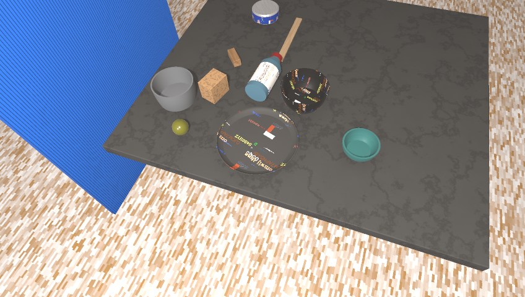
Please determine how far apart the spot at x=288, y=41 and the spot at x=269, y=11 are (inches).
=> 5 inches
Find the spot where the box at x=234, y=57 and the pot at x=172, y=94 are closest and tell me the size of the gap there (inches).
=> 5 inches
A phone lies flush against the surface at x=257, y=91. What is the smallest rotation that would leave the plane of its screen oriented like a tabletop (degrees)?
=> 90°
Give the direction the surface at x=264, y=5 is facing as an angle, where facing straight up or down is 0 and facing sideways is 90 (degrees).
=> 0°
